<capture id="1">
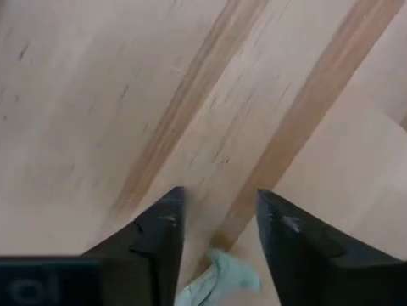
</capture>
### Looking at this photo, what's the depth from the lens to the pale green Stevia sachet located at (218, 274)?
Roughly 124 millimeters.

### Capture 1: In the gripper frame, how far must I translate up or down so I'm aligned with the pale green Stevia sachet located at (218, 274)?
Move 38 millimeters down.

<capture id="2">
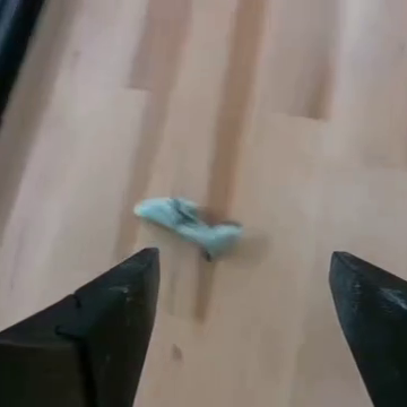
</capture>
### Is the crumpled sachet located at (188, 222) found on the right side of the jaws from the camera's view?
No

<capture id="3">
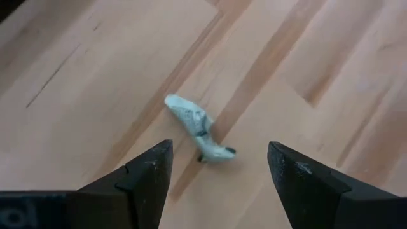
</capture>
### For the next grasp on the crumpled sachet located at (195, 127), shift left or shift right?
For the crumpled sachet located at (195, 127), it's left.

